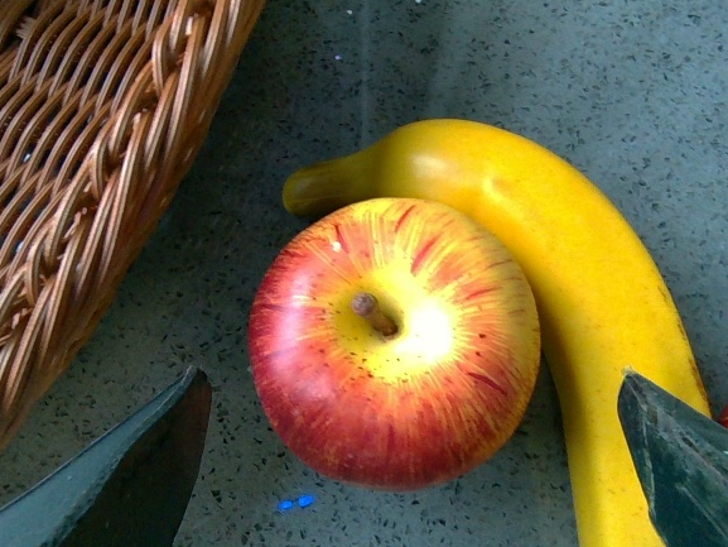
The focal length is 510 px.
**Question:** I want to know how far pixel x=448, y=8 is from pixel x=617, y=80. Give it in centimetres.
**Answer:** Estimated: 7.1 cm.

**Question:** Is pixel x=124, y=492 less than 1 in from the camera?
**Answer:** No.

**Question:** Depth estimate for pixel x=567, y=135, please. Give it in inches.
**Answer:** The camera is 7.4 in from pixel x=567, y=135.

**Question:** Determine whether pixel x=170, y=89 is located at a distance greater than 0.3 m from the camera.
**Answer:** No.

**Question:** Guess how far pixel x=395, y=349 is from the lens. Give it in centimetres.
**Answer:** It's about 11.5 cm away.

